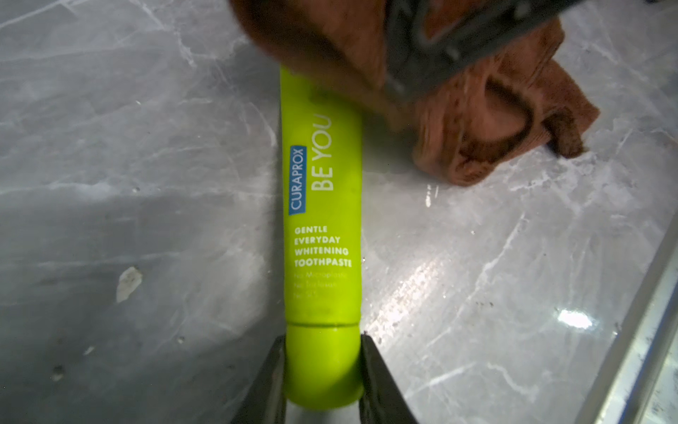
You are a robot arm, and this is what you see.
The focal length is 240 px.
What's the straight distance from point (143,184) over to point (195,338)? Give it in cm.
~6.9 cm
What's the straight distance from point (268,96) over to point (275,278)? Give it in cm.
~9.1 cm
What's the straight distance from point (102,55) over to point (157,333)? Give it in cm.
~13.1 cm
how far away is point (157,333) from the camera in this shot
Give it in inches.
~3.9 in
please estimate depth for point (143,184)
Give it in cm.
~11.0 cm
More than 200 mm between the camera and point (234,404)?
no
